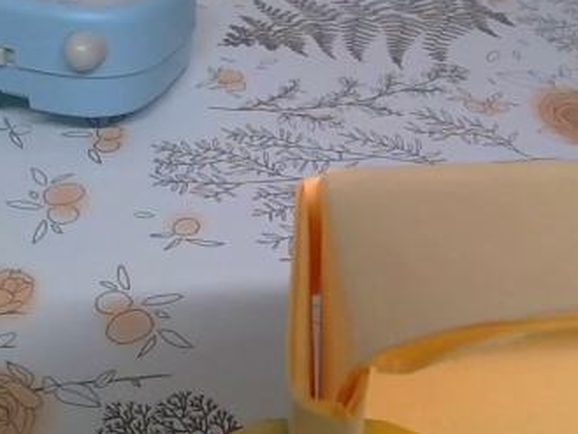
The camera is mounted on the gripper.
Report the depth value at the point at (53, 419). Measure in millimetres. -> 166 mm
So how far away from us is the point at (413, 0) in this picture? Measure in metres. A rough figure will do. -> 0.37 m
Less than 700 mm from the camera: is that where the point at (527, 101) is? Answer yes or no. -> yes
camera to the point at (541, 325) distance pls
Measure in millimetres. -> 61 mm
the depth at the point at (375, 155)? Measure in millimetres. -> 257 mm
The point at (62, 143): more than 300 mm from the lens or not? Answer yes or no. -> no
